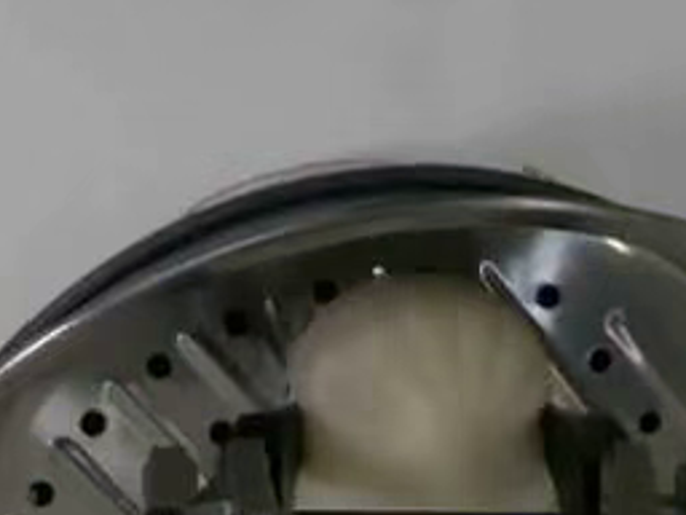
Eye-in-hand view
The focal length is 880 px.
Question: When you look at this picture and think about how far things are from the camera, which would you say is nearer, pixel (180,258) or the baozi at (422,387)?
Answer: pixel (180,258)

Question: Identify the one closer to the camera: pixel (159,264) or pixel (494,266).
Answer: pixel (159,264)

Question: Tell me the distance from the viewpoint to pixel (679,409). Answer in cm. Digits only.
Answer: 25.4

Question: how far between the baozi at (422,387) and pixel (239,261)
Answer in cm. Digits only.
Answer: 8.1

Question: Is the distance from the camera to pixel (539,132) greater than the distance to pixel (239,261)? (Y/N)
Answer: Y

